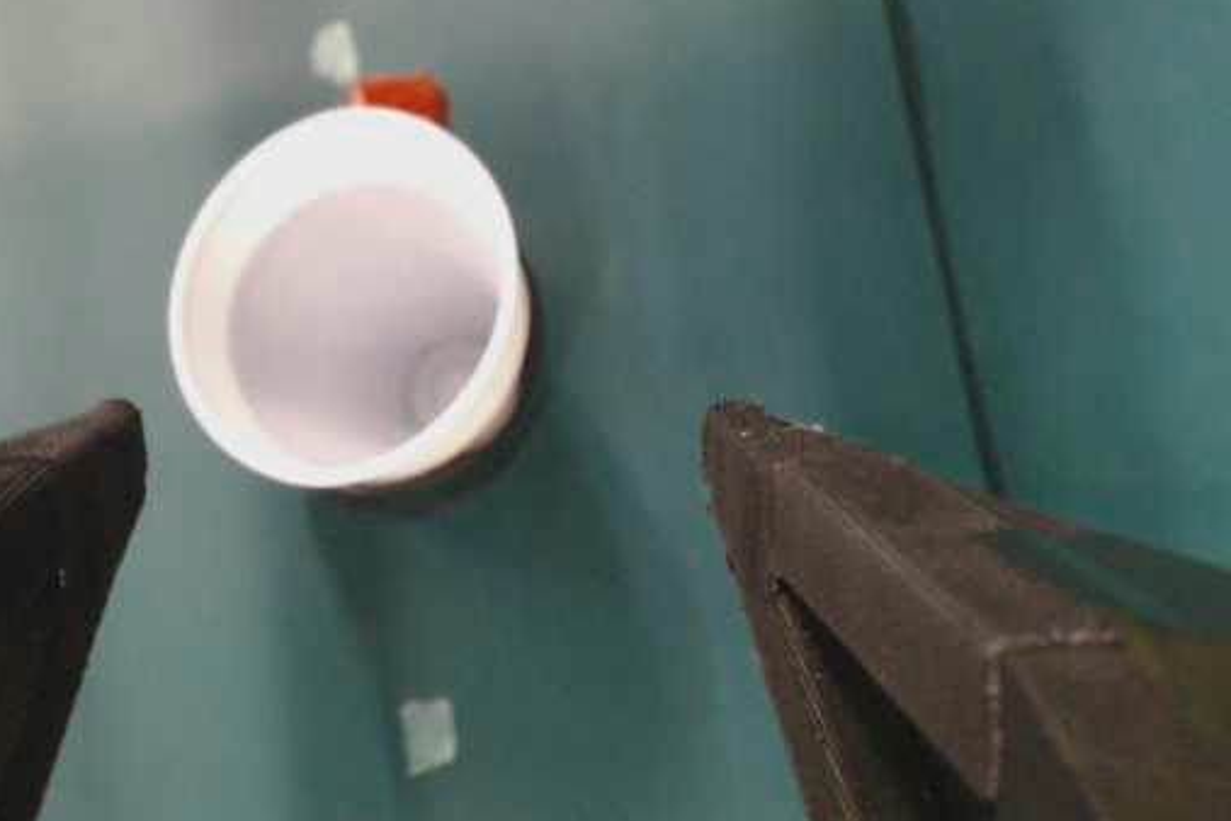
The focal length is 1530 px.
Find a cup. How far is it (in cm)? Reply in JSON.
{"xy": [348, 299], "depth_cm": 36.5}
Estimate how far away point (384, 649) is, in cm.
38.6
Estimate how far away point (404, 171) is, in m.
0.332
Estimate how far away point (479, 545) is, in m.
0.392
